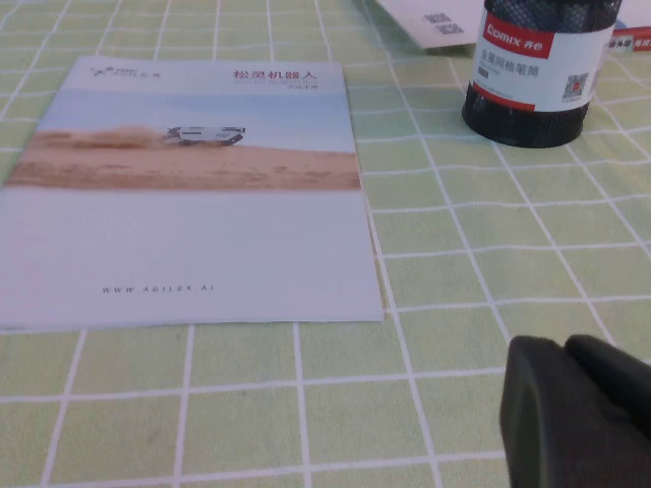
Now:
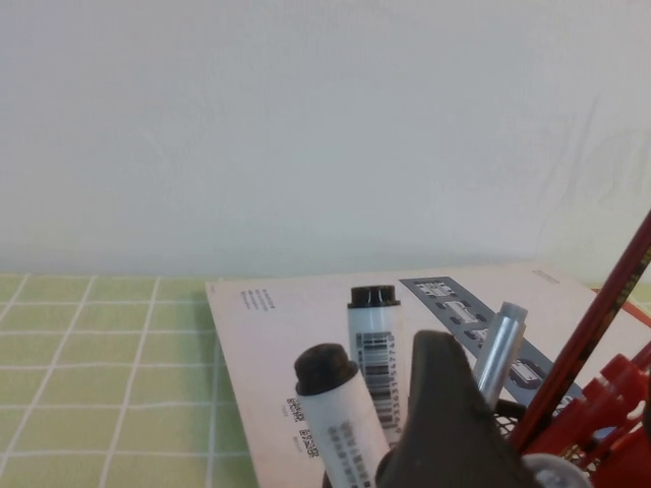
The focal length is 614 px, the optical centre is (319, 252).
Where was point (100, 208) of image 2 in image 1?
out of view
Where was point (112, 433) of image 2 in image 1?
[320, 37]
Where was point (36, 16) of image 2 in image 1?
out of view
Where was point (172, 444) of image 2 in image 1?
[356, 41]
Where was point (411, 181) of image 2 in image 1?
out of view
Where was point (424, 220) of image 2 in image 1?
out of view
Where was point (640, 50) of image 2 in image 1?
out of view
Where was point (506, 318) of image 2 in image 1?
out of view
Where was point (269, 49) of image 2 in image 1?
out of view
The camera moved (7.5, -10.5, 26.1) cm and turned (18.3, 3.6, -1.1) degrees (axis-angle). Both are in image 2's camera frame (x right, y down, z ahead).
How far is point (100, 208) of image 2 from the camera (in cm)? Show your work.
Match in image 1: out of view, so can't triangulate
Depth by eye ≈ 48.3 cm
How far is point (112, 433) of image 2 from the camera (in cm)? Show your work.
Match in image 1: (320, 37)
Lens distortion: small
Without the rotation = (320, 37) rotated by (-18.3, -3.6, 1.1) degrees = (284, 241)
Parallax in y = 241 - 433 = -192 px
Pixels from centre = 241 - 252 = -11 px
Depth = (focal length × move down - pixels from centre × move ahead) / parallax = (614 × (-10.5) - (-11) × 26.1) / (-192) = (-6447 - (-287.1)) / (-192) = -6159.9 / (-192) = 32.1 cm
